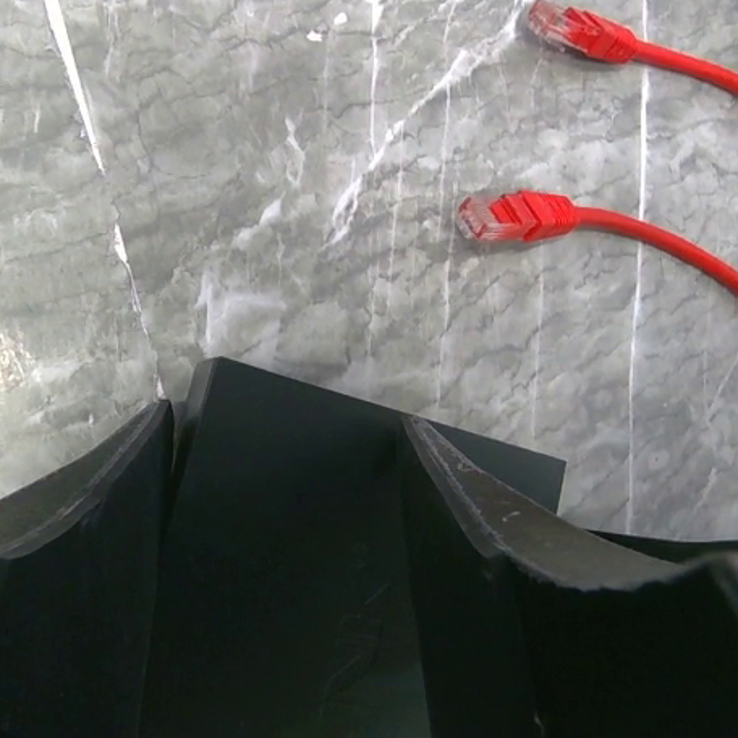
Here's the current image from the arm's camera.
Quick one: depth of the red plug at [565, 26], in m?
I'd estimate 0.207m.
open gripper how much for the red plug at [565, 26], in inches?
That'd be about 0.5in.
